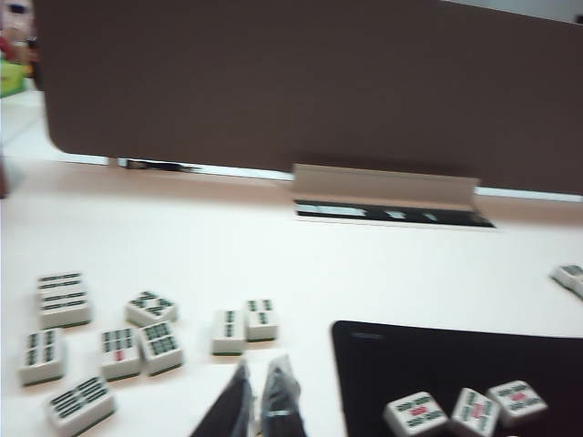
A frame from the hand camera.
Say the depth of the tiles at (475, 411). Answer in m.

0.378 m

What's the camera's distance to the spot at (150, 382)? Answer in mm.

386 mm

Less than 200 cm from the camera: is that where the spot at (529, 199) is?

Yes

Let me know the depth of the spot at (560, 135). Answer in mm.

816 mm

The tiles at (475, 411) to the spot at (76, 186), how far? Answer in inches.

26.0 in

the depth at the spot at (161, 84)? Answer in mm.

687 mm

